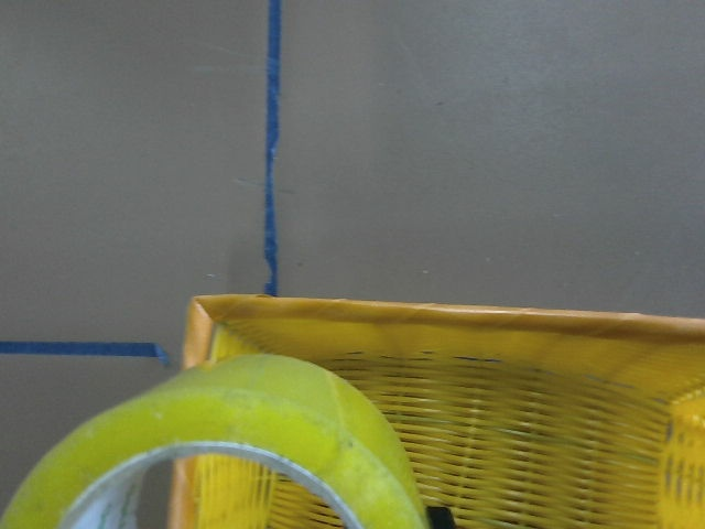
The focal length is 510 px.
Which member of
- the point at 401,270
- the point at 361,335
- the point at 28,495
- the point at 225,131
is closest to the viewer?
the point at 28,495

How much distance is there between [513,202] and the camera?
305 millimetres

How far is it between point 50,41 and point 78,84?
5.4 centimetres

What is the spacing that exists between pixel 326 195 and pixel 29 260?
0.26 meters

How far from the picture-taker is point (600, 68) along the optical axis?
0.982ft

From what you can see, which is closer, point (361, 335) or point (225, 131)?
point (361, 335)

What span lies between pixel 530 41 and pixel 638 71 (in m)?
0.06

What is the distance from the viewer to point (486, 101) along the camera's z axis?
316 mm

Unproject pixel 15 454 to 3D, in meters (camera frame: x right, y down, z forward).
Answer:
(-0.260, 0.148, 0.391)

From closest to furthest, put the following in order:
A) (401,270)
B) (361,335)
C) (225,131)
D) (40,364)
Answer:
1. (361,335)
2. (401,270)
3. (225,131)
4. (40,364)

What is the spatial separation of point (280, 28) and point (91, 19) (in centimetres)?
17.3

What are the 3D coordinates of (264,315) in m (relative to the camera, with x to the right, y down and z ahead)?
(-0.047, 0.028, 0.271)

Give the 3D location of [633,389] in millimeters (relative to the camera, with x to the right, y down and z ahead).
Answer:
(146, 66, 266)

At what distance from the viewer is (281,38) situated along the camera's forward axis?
14.28 inches

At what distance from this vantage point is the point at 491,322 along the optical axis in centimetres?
23.5

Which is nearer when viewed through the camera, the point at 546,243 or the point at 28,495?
the point at 28,495

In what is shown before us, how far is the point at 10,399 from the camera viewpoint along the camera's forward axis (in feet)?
1.30

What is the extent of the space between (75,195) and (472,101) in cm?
30.8

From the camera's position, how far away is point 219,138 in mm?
368

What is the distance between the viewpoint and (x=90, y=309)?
38.5 cm

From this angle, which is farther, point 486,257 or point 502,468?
point 486,257

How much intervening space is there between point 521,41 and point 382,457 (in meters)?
0.28

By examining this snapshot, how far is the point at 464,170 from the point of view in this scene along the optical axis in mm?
316
